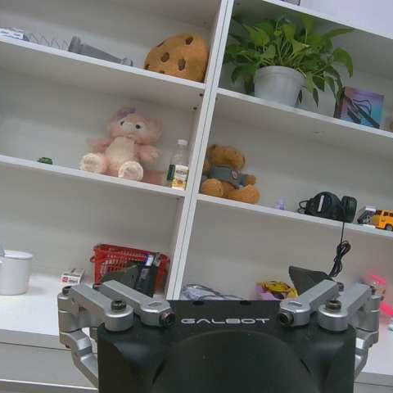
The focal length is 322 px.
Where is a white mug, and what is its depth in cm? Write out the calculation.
Position in the image: (10, 271)
Endpoints: (4, 295), (11, 250)
Size in pixels = sqrt((11 - 4)^2 + (295 - 250)^2) = 46 px
True size: about 10.6 cm
Depth = focal length * true size / size in pixels = 322 * 10.6 / 46 = 74.2 cm
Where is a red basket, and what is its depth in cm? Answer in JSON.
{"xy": [124, 260], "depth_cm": 100.0}
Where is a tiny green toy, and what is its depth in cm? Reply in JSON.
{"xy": [43, 161], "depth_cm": 96.8}
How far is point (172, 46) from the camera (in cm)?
111.5
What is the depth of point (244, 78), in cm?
115.0
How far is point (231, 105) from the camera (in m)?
1.090
